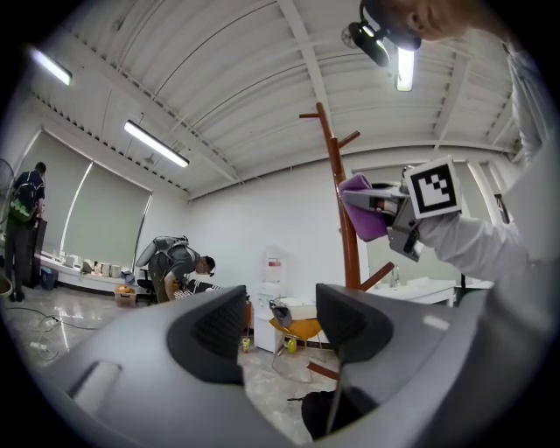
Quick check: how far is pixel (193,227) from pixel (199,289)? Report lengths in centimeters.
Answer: 152.2 centimeters
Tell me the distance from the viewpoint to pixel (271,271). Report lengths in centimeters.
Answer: 157.8 centimeters
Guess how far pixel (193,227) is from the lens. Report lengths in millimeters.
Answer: 2893 millimeters
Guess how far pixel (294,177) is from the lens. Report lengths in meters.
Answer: 2.141 meters
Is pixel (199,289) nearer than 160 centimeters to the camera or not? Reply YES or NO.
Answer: NO
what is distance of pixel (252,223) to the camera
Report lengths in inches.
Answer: 86.5 inches
